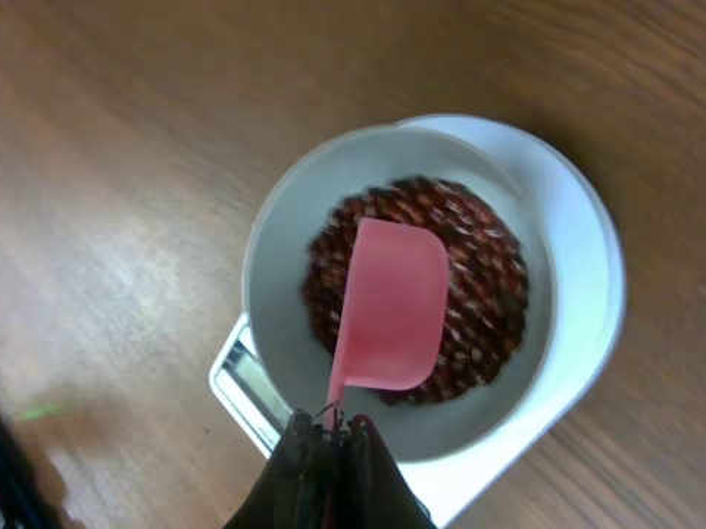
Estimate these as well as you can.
less depth (pixel [330, 184] vs pixel [113, 213]): pixel [330, 184]
pixel [241, 466] z-depth: 306 millimeters
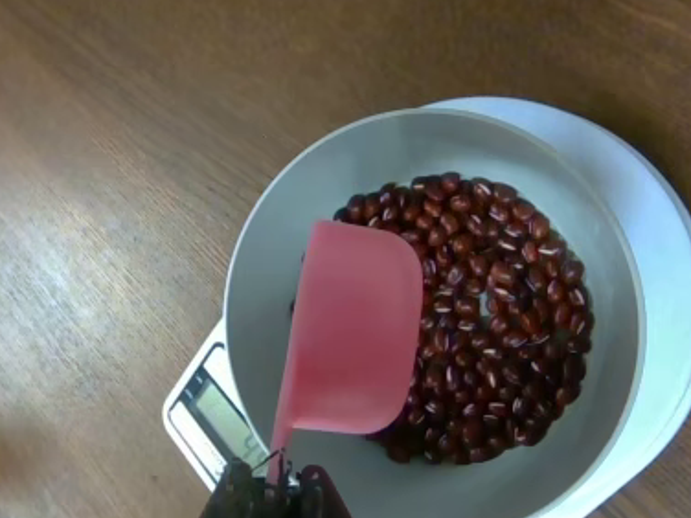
less depth (pixel [361, 423] vs pixel [642, 35]): pixel [361, 423]
pixel [524, 212] z-depth: 196 millimeters
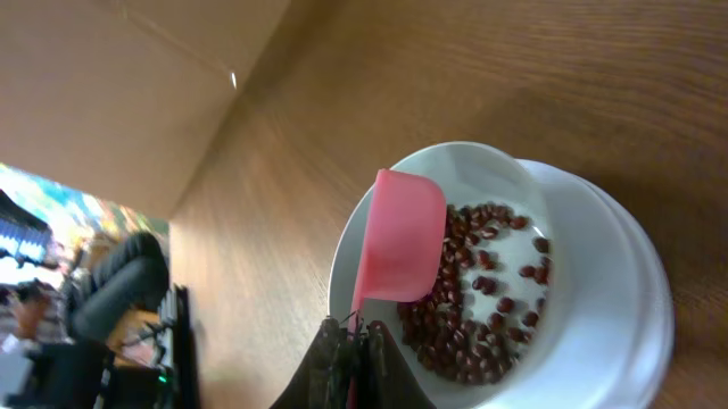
less depth (pixel [628, 357] vs pixel [49, 120]): pixel [628, 357]
pixel [109, 238] z-depth: 2607 millimeters
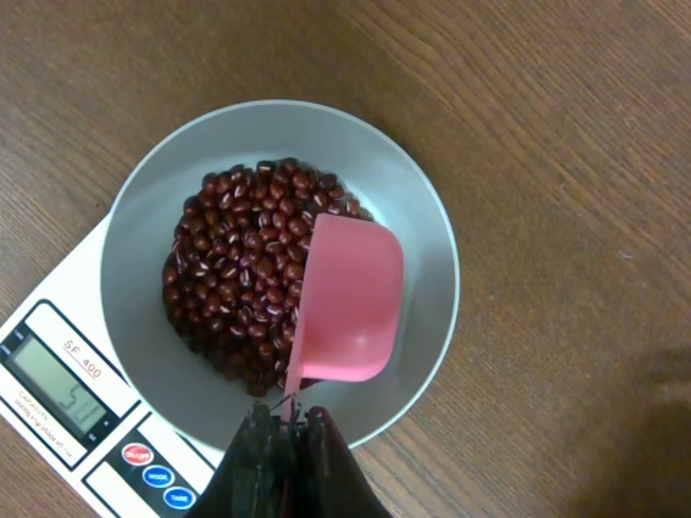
less depth (pixel [98, 433] vs pixel [408, 281]): pixel [408, 281]
pixel [208, 104] z-depth: 237 millimeters
